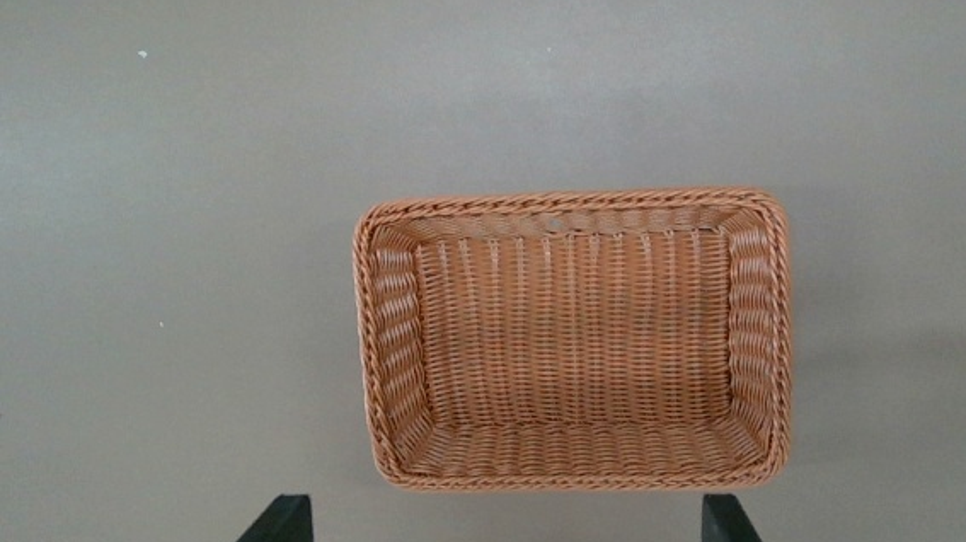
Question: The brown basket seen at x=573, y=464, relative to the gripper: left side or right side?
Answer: right

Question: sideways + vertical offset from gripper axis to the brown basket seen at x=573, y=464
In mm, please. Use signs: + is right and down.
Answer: (29, 143)

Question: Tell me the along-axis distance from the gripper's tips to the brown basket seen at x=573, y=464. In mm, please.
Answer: 377

